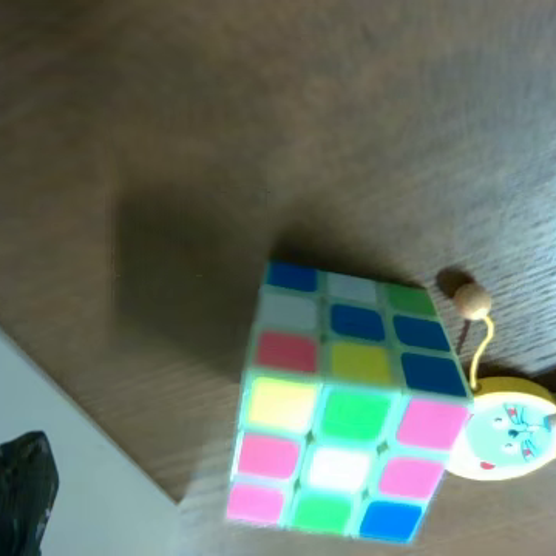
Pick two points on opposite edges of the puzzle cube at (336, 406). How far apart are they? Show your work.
Actual size ≈ 5.4 cm
Endpoints: (243, 389), (458, 429)
Apparent size = sqrt((458 - 243)^2 + (429 - 389)^2) = 219 px
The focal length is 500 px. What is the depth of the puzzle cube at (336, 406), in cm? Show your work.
Distance = focal length * actual size / apparent size = 500 * 5.4 / 219 = 12.3 cm
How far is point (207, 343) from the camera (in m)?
0.183
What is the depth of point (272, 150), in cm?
14.9
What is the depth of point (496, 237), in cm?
16.0
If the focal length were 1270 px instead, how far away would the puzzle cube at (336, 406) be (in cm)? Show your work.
Distance = focal length * actual size / apparent size = 1270 * 5.4 / 219 = 31.3 cm
